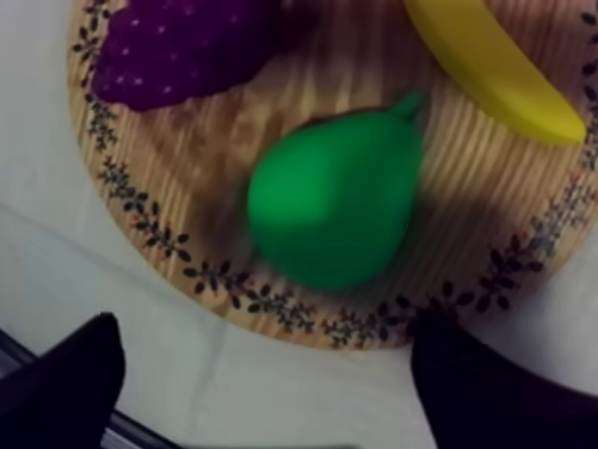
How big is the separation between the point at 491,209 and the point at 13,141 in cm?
31.3

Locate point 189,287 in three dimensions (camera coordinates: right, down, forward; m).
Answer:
(-0.060, 0.035, 0.250)

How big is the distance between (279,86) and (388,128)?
0.218 feet

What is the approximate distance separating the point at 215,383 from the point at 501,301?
0.176 meters

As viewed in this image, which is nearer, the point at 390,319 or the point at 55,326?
the point at 390,319

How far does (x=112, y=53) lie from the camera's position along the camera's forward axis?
0.196 m

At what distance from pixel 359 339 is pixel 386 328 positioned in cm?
1.5

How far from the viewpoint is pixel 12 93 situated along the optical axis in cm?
28.1

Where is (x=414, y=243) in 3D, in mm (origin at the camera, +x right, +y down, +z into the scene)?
(53, 8, 208)

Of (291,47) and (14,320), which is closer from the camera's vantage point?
(291,47)

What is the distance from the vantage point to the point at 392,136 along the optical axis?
0.178 meters

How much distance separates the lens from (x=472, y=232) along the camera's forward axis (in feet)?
0.646

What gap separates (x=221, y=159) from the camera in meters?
0.235

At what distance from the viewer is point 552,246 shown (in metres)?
0.182

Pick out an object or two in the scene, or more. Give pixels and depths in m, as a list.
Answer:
- pear (338,197): 0.165 m

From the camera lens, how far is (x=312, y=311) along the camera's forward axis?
0.748ft

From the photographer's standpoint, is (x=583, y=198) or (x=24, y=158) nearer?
(x=583, y=198)

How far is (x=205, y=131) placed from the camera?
23.5 cm
